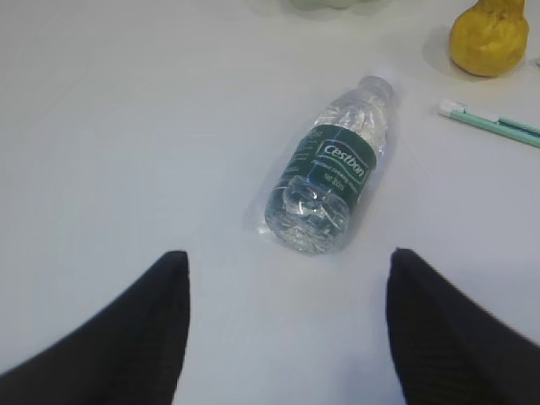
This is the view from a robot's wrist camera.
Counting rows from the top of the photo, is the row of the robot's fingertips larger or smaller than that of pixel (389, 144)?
larger

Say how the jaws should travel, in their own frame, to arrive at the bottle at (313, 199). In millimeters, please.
right: 20 millimetres, then down: 70 millimetres, then forward: 193 millimetres

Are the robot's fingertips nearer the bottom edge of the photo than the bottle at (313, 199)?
yes

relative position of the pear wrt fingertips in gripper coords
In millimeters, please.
right: 180 millimetres, then up: 17 millimetres, then forward: 331 millimetres

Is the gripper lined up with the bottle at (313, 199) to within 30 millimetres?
no

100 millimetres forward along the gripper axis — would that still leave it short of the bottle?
yes

